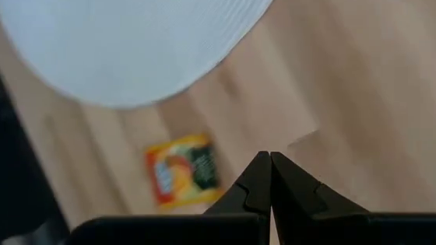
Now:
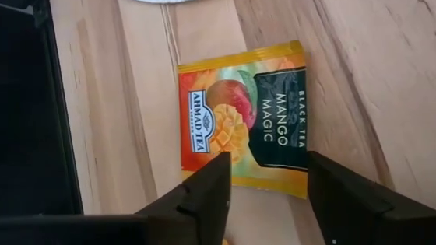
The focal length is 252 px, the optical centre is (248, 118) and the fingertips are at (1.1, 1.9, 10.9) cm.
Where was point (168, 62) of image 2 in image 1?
[125, 143]
